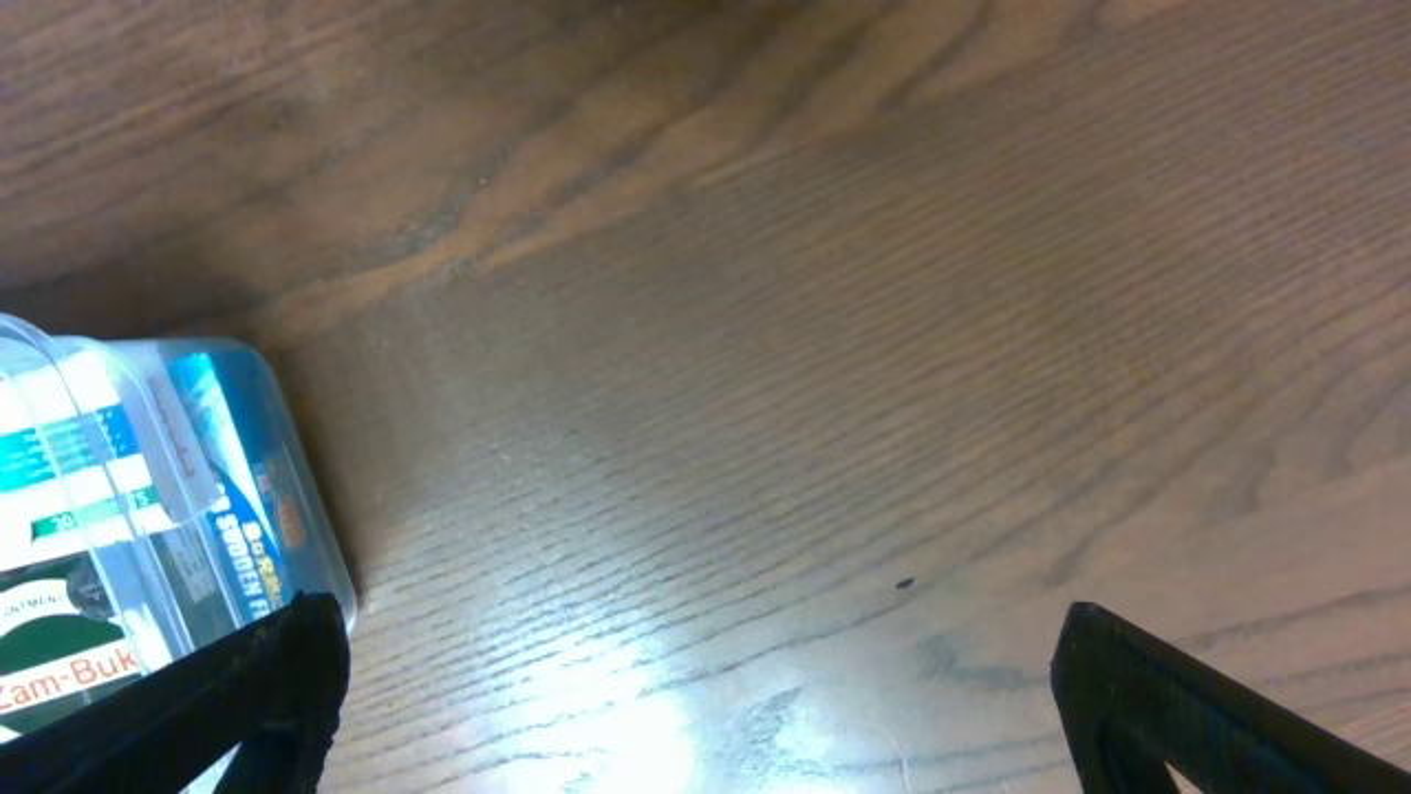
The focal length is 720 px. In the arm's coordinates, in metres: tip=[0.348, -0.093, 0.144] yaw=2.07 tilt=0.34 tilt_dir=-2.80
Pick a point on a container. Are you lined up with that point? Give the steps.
Container: pixel (164, 519)
Spot straight below the gripper: (677, 451)
Offset right in the picture ≈ -0.141 m
Offset up in the picture ≈ -0.011 m
Picture right, in the arm's axes = (cos(yaw), sin(yaw)) = (cos(2.07), sin(2.07)) = (-0.479, 0.878)
Picture up, in the arm's axes = (-sin(yaw), cos(yaw)) = (-0.878, -0.479)
Move = offset right · picture right + offset up · picture up = -0.141 · (-0.479, 0.878) + (-0.011) · (-0.878, -0.479) = (0.077, -0.119) m
Target = tip + move = (0.348, -0.093) + (0.077, -0.119) = (0.425, -0.212) m
Distance to move = √(0.077² + (-0.119)²) = 0.142 m
Lined up (within 0.02 m)? 0.142 ≥ 0.02, so no
